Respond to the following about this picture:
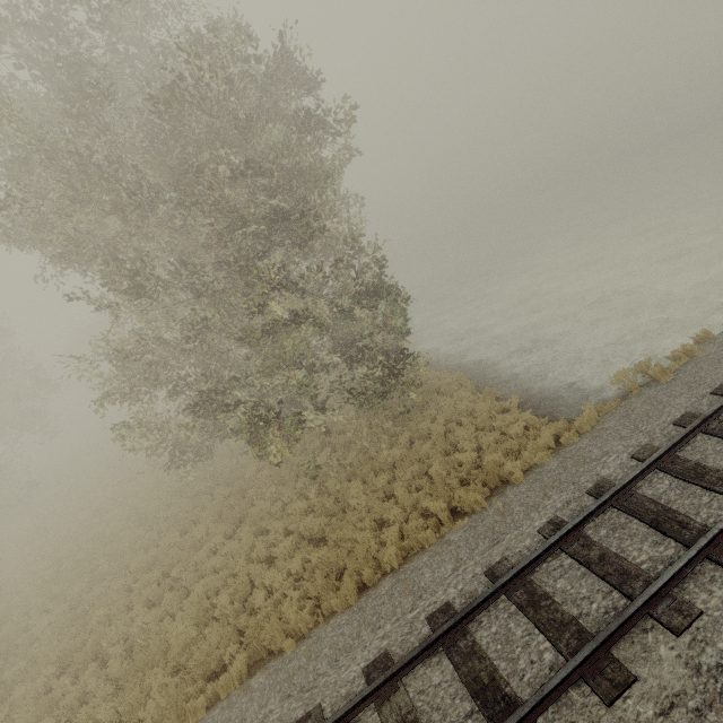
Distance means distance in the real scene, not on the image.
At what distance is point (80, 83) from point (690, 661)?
15220 mm

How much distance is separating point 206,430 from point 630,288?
21621 millimetres

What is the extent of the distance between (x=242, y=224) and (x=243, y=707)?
402 inches

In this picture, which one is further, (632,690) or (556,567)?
(556,567)

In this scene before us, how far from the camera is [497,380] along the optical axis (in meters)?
14.9

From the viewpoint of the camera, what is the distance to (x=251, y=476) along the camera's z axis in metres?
15.8

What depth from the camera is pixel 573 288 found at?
21.2 meters

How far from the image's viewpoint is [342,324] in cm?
1312

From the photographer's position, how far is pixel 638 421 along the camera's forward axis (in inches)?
355

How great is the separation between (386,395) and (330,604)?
22.3 ft

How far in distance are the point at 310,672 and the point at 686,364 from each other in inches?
485

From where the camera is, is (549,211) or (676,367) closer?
(676,367)

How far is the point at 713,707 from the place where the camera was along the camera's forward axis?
446 centimetres

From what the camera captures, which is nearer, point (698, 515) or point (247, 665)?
point (698, 515)

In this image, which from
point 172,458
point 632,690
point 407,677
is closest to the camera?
point 632,690

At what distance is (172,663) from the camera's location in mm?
8531

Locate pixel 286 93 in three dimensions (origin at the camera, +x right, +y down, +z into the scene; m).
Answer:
(-2.36, -8.43, 11.36)

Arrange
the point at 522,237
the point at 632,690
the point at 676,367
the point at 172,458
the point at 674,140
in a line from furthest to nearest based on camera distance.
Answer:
the point at 674,140 → the point at 522,237 → the point at 172,458 → the point at 676,367 → the point at 632,690

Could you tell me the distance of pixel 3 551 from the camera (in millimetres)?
19922

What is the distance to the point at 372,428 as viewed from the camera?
15.4 m

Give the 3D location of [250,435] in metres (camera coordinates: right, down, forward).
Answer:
(-3.19, 2.12, 10.36)
